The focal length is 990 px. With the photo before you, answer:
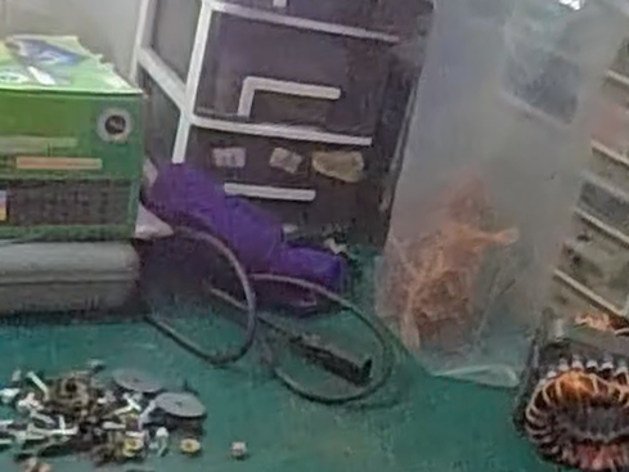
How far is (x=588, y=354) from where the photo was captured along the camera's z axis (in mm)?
604

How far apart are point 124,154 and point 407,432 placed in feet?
0.842

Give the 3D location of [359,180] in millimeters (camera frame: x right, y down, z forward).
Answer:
(40, -50, 888)

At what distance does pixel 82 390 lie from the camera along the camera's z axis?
57.4 cm

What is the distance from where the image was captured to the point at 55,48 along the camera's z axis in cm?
73.0

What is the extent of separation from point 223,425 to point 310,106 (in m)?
0.340

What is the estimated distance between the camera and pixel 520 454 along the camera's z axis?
0.630m

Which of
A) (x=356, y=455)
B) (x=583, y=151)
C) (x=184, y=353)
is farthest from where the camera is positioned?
(x=583, y=151)

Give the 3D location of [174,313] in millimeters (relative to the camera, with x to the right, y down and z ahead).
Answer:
(-96, 53, 683)

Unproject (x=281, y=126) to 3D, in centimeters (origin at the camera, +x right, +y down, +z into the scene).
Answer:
(-2.8, -9.3, 84.5)

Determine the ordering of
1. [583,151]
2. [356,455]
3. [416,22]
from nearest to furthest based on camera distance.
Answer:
[356,455]
[583,151]
[416,22]

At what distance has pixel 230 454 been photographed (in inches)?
22.11

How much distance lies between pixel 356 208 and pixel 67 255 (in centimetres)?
31.6

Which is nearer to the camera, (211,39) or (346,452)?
(346,452)

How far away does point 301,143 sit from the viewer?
2.813ft

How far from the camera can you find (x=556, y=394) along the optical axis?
59.8cm

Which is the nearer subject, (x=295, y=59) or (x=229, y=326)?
(x=229, y=326)

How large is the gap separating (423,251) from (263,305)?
0.437ft

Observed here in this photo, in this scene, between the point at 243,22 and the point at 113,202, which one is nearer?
the point at 113,202

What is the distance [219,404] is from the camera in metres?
0.615

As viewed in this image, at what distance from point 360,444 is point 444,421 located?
0.254 ft

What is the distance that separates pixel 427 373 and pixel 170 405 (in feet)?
0.670

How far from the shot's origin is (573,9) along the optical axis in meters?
0.620
